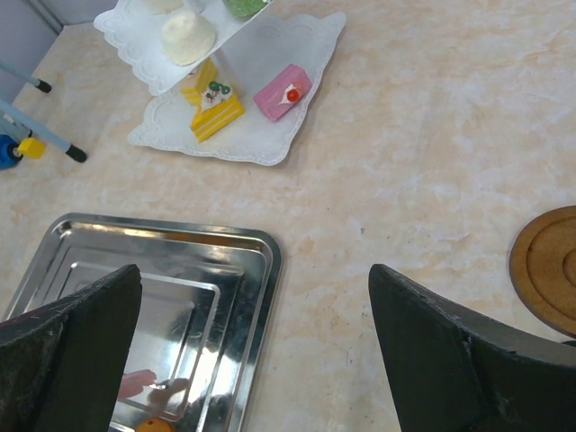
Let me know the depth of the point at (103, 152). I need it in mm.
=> About 571 millimetres.
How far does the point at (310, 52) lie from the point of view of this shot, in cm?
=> About 51.3 centimetres.
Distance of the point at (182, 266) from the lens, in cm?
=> About 42.8 centimetres.
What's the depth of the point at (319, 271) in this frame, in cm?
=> About 38.0 centimetres.
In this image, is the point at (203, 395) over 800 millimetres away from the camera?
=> No.
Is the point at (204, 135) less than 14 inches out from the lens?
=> No.
